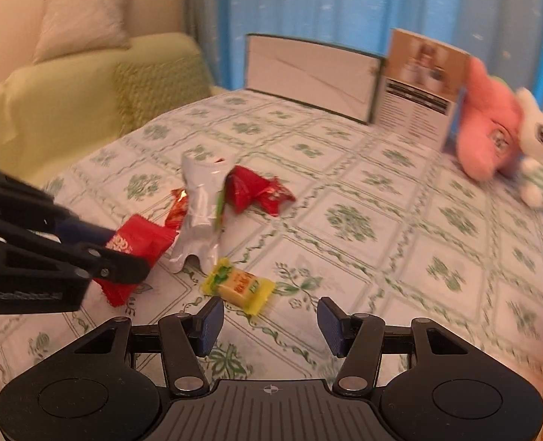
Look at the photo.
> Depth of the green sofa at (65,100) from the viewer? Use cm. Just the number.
83.7
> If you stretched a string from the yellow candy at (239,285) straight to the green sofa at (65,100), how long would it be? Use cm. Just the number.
117.6
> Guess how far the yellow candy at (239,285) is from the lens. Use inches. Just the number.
7.2
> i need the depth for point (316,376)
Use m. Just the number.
0.148
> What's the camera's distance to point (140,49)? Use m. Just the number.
0.987
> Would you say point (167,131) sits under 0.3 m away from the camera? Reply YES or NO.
NO
